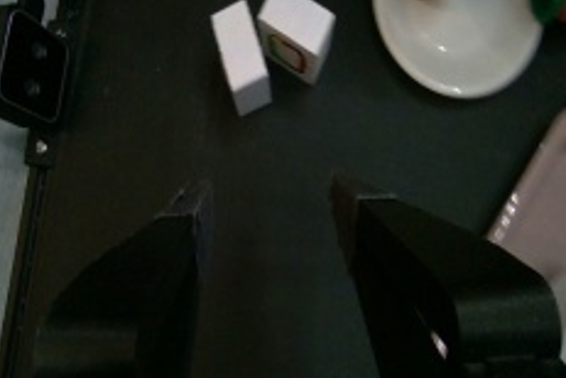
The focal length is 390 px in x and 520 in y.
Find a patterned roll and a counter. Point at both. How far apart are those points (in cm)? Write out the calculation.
Patterned roll: pixel (297, 30), depth: about 26.9 cm
Counter: pixel (231, 204), depth: about 28.4 cm
Difference in the image plane: about 10.4 cm
Depth difference = 28.4 - 26.9 = 1.5 cm
Total distance = sqrt(difference in the image plane^2 + depth difference^2) = sqrt(10.4^2 + 1.5^2) = 10.5 cm
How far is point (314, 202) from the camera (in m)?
0.278
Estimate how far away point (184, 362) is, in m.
0.107
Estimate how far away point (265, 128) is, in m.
0.295
